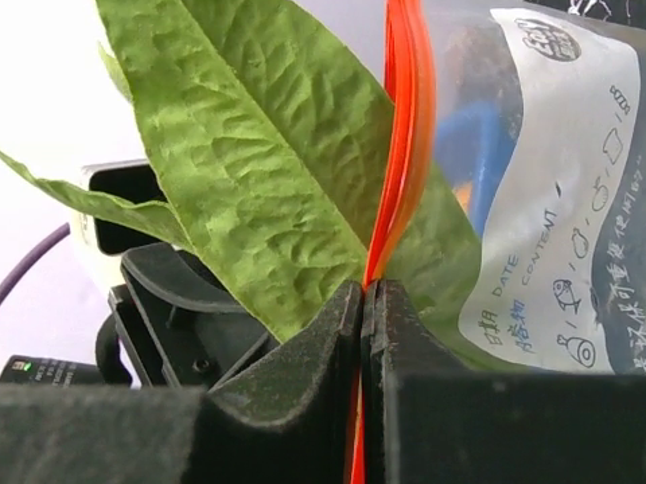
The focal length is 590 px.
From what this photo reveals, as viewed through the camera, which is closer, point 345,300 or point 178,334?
point 345,300

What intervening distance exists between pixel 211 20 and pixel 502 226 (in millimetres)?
104

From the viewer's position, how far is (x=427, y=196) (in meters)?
0.162

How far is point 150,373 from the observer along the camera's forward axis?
255 mm

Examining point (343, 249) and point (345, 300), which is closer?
point (345, 300)

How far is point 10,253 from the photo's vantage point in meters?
0.678

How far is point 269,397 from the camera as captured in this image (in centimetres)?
7.9

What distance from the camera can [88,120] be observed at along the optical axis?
716mm

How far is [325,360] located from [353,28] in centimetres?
83.1

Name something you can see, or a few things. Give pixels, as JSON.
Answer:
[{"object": "zipper", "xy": [403, 98]}]

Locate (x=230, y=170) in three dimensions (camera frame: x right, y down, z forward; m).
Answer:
(-0.023, -0.019, 0.156)

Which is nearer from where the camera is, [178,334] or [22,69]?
[178,334]

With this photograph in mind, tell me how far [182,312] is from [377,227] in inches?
4.84

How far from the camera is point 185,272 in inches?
10.03

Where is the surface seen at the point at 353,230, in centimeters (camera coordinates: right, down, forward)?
(0.9, -0.3, 15.8)

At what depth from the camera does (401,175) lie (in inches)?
6.02

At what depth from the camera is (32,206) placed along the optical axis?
0.689m

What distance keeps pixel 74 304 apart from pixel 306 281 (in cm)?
60.2
